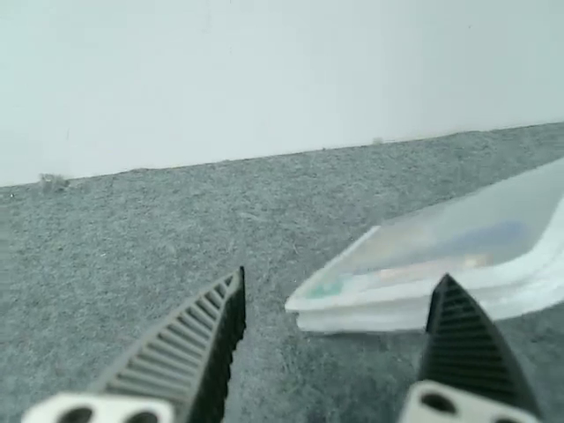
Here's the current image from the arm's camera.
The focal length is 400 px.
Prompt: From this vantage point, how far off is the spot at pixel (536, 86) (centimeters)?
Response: 50.7 cm

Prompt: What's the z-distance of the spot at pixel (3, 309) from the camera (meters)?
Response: 0.324 m

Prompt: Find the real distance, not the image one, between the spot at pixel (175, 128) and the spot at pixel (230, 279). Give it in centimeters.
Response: 38.7 cm

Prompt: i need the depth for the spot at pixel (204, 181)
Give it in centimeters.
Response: 43.9 cm

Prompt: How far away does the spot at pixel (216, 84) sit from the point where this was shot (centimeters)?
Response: 44.4 cm

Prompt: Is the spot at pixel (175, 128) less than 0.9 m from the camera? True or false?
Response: True

